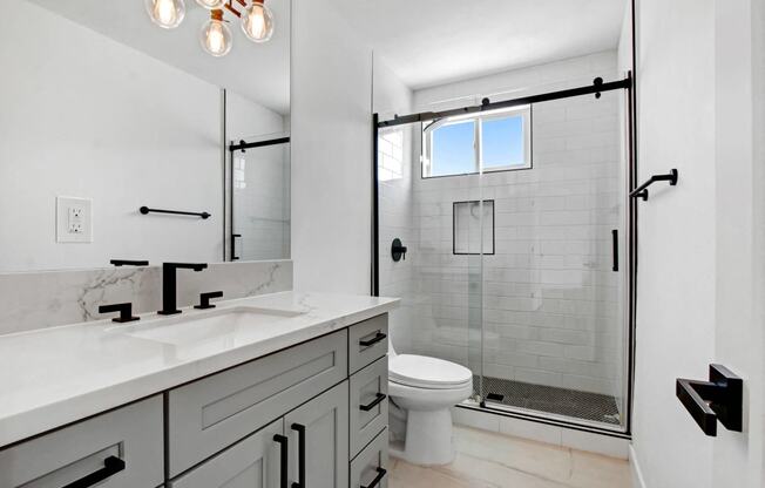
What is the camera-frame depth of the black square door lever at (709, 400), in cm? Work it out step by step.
Edge pixels: (711, 363), (711, 436)
Physical span across the view: about 8.5 cm
Span in the image = 436 - 363 = 73 px
Focal length: about 380 px
Depth = focal length * physical span / span in the image = 380 * 8.5 / 73 = 44.2 cm
